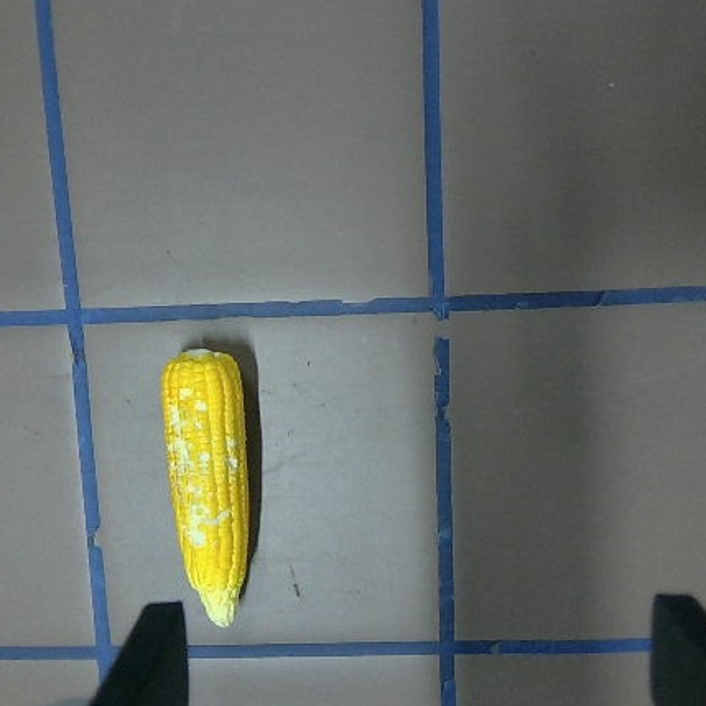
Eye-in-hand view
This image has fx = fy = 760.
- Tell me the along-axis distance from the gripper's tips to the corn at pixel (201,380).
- Approx. 0.295 m
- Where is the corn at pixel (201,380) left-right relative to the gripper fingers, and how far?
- 0.105 m to the left
